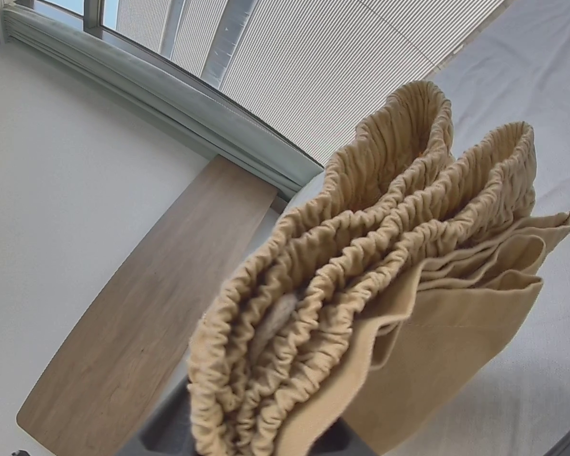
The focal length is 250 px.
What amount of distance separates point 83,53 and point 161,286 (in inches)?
53.53

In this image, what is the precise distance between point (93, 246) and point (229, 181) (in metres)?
0.713

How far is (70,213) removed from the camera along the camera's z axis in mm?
822

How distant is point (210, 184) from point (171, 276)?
0.496m

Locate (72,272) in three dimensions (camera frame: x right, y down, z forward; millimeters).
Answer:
(-822, 176, 742)

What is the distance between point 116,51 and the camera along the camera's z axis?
3.008ft

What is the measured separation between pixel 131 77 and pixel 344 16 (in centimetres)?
101.6

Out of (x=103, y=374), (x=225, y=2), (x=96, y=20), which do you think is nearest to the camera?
(x=103, y=374)

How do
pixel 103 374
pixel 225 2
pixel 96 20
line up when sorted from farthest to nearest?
pixel 96 20 → pixel 225 2 → pixel 103 374

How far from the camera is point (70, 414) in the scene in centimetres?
51.2

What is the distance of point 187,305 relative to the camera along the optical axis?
88.5 cm

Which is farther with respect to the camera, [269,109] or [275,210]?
[275,210]

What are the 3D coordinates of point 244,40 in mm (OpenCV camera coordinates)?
(-148, -799, 899)

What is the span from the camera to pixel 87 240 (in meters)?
0.822

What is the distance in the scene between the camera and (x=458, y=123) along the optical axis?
44.4 centimetres

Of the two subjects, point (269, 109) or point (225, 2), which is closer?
point (225, 2)

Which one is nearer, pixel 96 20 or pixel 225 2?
pixel 225 2

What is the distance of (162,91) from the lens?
3.321ft

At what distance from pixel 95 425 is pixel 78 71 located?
1.788 metres

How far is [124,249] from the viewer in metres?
0.891

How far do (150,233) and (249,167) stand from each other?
1.980 ft

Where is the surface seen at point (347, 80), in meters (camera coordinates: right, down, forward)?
(0.266, -0.581, 0.905)

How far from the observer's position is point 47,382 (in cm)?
51.8
